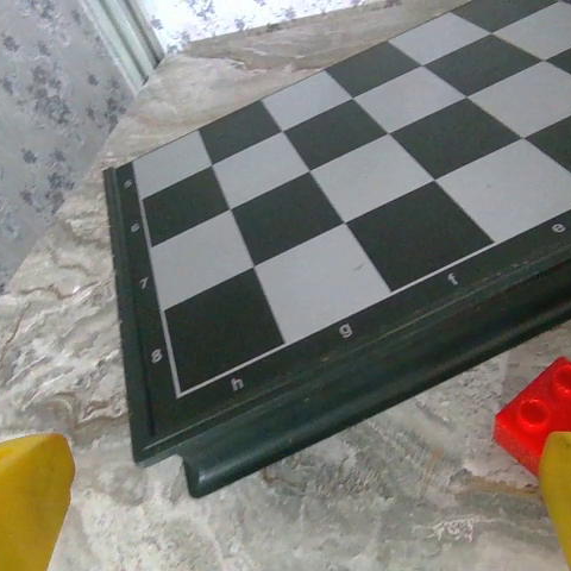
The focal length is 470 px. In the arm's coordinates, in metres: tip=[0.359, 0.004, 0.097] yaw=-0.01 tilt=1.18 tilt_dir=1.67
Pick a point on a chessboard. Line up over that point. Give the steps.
Chessboard: at (330, 250)
Where the gripper would land: (366, 549)
Offset right in the image ≈ 0.002 m
Offset up in the image ≈ 0.093 m
Image right, in the arm's axes = (cos(yaw), sin(yaw)) = (cos(-0.01), sin(-0.01)) = (1.000, -0.010)
Image up, in the arm's axes = (-sin(yaw), cos(yaw)) = (0.010, 1.000)
Move = offset right * image right + offset up * image up = 0.002 * (1.000, -0.010) + 0.093 * (0.010, 1.000) = (0.003, 0.093) m
Goal = tip + move = (0.359, 0.004) + (0.003, 0.093) = (0.362, 0.097) m
Distance to move = sqrt(0.003^2 + 0.093^2) = 0.093 m
Lined up already (within 0.02 m)? 0.093 >= 0.02, so no
